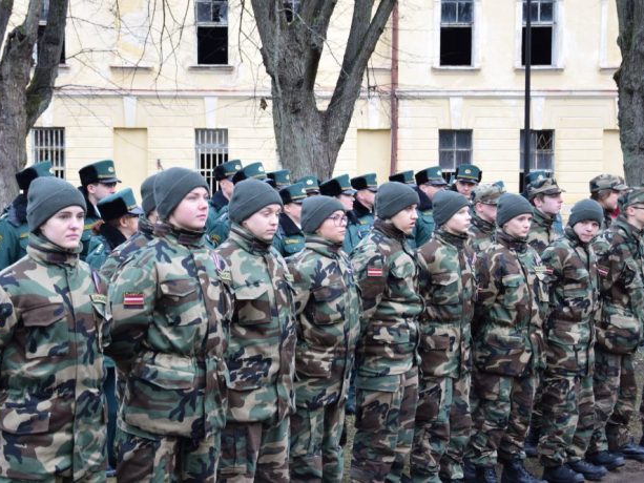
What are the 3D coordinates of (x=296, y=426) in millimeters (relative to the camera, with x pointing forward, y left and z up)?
(6070, 158, -1161)

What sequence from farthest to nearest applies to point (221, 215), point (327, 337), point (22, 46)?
point (22, 46), point (221, 215), point (327, 337)

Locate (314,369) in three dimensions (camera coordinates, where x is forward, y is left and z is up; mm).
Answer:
(6055, 46, -797)

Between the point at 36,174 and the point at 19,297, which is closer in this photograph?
the point at 19,297

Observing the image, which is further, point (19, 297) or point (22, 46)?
point (22, 46)

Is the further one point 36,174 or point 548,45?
point 548,45

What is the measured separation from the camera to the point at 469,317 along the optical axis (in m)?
6.98

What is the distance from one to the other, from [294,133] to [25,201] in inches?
170

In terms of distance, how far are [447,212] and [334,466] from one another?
197cm

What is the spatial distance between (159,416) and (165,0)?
24.8ft

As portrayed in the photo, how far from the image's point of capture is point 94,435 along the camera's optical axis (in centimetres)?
465

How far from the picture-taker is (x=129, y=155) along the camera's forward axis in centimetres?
2527

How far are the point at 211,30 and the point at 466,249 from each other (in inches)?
758

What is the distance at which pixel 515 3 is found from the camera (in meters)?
25.0

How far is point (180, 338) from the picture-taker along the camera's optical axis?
5.01 metres

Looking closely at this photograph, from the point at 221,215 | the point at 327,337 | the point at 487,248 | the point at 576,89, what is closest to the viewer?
the point at 327,337

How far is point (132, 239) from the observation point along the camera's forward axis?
6286 millimetres

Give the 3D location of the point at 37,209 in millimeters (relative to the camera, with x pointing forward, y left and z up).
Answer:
(4677, 1373, 154)

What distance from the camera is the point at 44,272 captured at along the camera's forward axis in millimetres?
4614

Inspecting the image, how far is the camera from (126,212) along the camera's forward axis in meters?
7.09

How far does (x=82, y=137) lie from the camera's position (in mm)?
25035

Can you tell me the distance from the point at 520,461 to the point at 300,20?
5.27m

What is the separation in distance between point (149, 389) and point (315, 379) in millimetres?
1389
